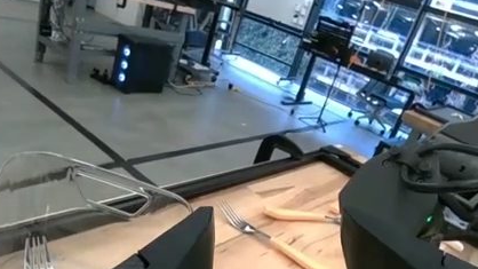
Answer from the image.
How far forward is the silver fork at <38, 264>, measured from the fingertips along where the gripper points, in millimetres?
189 mm in the pointing direction.
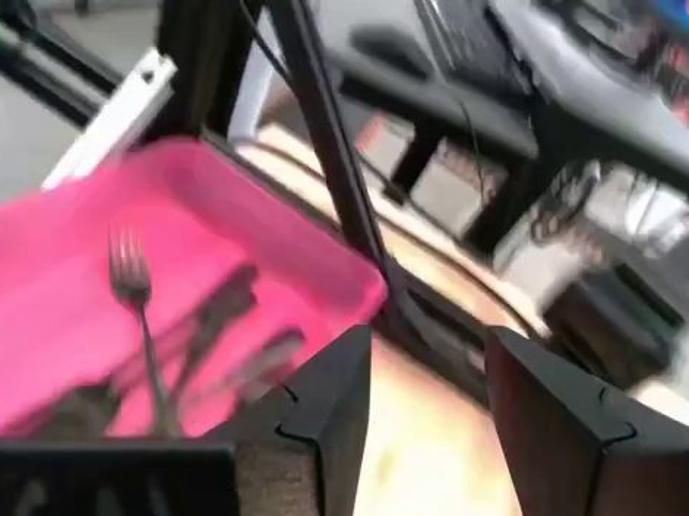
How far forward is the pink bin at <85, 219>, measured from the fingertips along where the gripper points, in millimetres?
186 mm in the pointing direction.
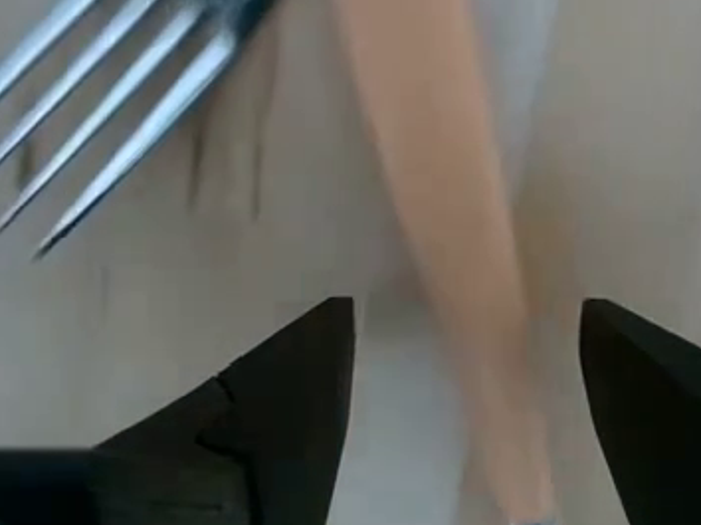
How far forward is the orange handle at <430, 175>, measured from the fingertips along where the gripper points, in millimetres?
11 mm in the pointing direction.
